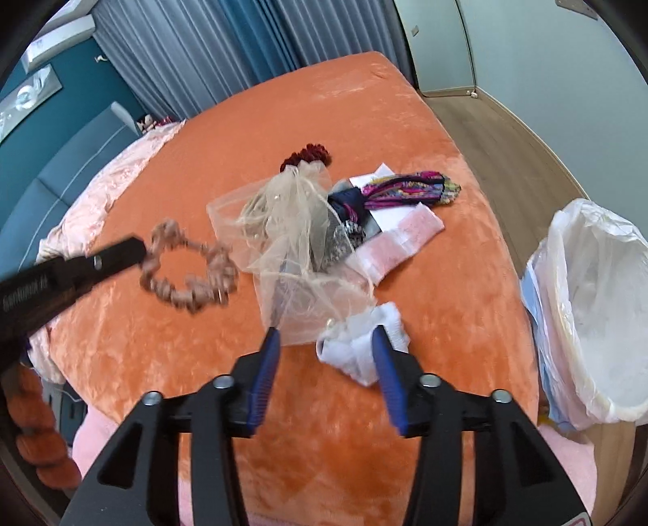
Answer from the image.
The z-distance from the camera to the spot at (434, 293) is 0.22 metres.
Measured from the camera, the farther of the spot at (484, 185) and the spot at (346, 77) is the spot at (484, 185).
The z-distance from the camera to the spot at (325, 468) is 0.17 metres.
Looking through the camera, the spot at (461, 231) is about 0.25 metres away.
